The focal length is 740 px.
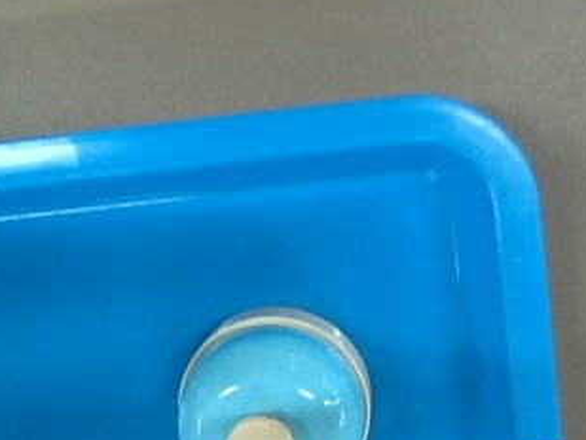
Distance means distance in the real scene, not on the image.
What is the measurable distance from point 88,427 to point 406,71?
6.54 inches

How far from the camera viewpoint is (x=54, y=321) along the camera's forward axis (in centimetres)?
26.3

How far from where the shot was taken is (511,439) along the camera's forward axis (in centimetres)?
22.5

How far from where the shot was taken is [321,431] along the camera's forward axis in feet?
0.732

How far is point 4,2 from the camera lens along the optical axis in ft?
0.838

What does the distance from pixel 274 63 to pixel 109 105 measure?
0.191 feet

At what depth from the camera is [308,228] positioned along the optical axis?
25.0cm

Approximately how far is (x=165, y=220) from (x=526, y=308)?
0.401 ft

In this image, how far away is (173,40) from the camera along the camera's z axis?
251 mm

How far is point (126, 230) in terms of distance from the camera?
0.841 ft

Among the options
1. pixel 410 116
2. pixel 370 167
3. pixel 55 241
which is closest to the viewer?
pixel 410 116

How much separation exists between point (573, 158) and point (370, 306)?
0.279 ft

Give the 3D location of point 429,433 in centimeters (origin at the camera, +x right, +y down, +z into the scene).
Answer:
(4.7, 7.4, 25.3)

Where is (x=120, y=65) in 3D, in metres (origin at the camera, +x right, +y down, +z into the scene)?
(-0.058, -0.053, 0.253)

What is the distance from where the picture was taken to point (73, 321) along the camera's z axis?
26.2 centimetres

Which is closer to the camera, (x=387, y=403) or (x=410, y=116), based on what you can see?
(x=410, y=116)

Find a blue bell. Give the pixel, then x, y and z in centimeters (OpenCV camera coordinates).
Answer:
[272, 412], at (-0.6, 5.7, 22.1)

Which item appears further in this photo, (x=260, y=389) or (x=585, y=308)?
(x=585, y=308)
